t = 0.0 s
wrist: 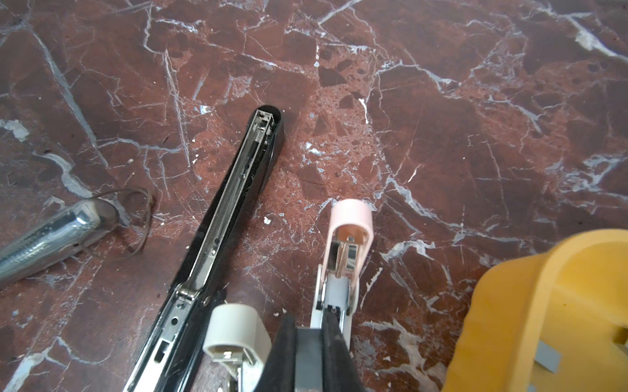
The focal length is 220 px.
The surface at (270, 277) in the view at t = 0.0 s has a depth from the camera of 0.17 m.
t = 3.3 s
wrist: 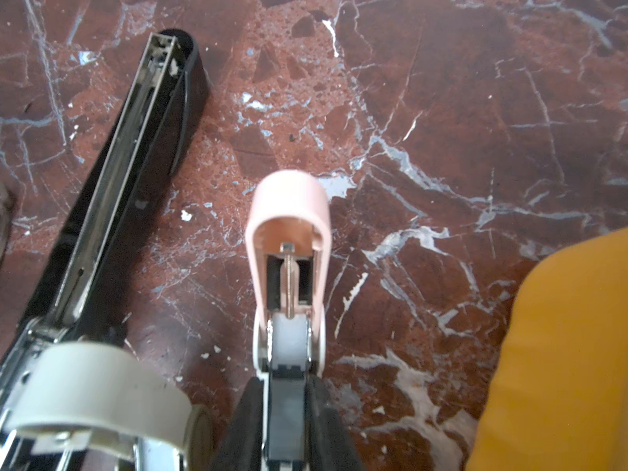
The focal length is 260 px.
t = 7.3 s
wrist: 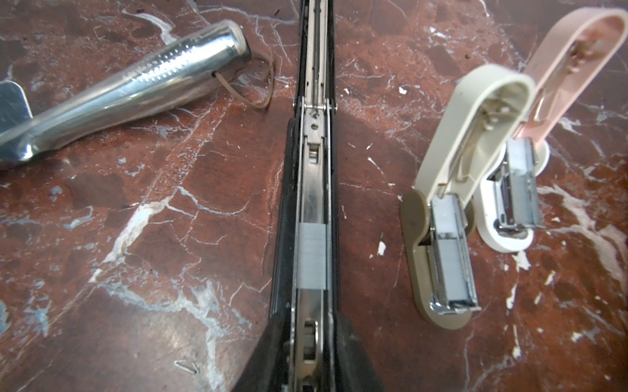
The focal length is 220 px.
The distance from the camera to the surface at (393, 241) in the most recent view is 0.13 m.
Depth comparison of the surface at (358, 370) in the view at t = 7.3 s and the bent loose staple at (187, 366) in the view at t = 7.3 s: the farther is the bent loose staple at (187, 366) in the view at t = 7.3 s.
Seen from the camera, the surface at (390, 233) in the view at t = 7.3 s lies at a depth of 0.13 m.
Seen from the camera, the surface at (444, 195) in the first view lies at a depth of 0.18 m.
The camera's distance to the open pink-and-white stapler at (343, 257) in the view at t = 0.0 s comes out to 0.13 m.
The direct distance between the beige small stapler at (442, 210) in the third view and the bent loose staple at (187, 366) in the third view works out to 0.15 m.
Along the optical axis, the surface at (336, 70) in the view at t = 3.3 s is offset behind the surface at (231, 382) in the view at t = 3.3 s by 0.04 m.
